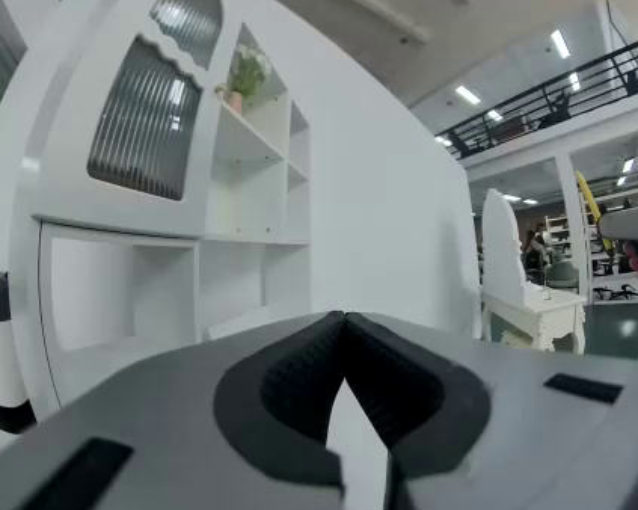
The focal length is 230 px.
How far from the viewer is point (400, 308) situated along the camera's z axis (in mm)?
1593

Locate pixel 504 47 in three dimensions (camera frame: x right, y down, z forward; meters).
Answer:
(4.256, -4.513, 2.784)

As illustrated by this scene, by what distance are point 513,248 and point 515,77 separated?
5767 millimetres

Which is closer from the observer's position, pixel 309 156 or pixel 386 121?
pixel 309 156

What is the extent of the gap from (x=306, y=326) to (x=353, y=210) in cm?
135.1

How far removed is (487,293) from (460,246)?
1.765ft

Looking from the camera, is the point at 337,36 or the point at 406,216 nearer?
the point at 406,216

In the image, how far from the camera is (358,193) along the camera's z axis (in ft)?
4.655

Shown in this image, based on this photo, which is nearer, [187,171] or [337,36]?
[187,171]

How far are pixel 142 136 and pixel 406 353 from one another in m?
0.422

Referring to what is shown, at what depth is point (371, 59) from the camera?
3.949m

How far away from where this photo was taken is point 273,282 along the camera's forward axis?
3.845 ft

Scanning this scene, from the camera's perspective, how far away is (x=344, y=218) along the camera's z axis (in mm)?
1361

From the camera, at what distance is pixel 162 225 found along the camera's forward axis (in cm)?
34.2

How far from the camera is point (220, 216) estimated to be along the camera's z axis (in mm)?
837

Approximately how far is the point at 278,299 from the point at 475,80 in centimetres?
643.3

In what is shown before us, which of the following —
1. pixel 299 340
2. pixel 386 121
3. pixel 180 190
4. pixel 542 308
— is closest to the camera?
pixel 299 340

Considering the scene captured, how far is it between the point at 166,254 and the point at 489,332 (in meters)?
2.624

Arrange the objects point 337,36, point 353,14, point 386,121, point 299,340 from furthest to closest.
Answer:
1. point 337,36
2. point 353,14
3. point 386,121
4. point 299,340

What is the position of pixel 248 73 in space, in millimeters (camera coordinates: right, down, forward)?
(-237, -548, 551)

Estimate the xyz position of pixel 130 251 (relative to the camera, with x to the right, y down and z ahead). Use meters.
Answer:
(-0.474, 0.013, 0.502)

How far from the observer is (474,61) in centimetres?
337.0

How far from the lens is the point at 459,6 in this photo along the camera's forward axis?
2407mm
